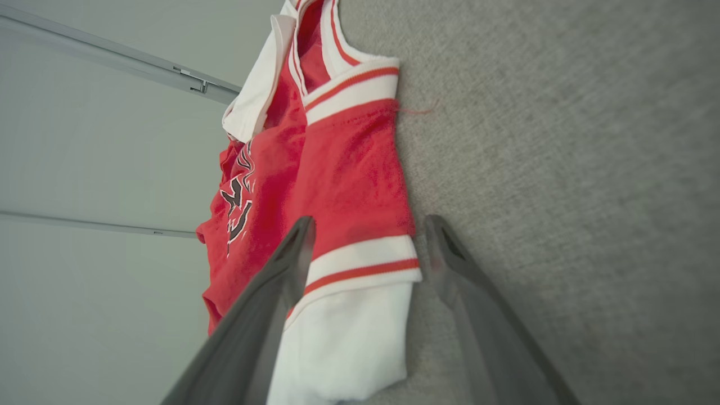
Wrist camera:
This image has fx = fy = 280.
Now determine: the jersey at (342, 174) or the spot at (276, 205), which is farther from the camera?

The spot at (276, 205).

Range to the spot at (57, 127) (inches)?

26.5 inches.

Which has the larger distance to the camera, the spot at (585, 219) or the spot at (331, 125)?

The spot at (331, 125).

